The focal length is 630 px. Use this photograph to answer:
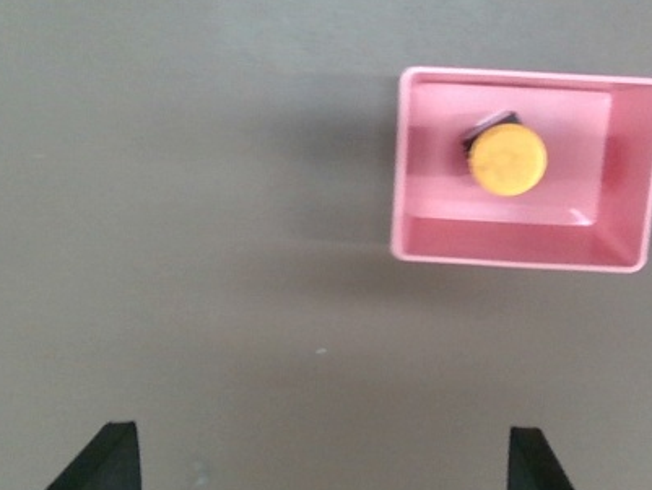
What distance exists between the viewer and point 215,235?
44.6 centimetres

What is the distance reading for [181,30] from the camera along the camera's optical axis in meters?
0.411

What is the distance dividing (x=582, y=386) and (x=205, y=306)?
0.279 m

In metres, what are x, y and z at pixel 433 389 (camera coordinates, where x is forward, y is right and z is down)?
(0.461, 0.079, 0.106)

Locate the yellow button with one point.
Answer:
(508,163)

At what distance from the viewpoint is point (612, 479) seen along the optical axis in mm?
466

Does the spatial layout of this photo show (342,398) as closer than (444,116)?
No

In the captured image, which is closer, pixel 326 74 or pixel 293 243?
pixel 326 74

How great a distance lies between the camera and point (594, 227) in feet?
1.352

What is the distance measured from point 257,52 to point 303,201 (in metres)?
0.102

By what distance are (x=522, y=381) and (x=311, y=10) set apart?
29.7 centimetres

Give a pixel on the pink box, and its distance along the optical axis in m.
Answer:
[628,171], 0.366 m

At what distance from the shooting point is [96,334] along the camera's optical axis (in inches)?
18.76

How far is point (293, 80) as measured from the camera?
41.2cm

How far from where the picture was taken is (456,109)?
404 millimetres

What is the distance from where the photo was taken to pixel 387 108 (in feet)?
1.347

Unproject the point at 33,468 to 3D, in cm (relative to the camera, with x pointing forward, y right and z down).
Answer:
(51.4, -22.7, 17.3)

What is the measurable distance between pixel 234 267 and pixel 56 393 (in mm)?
174

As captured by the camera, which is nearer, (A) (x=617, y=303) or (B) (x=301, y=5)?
(B) (x=301, y=5)
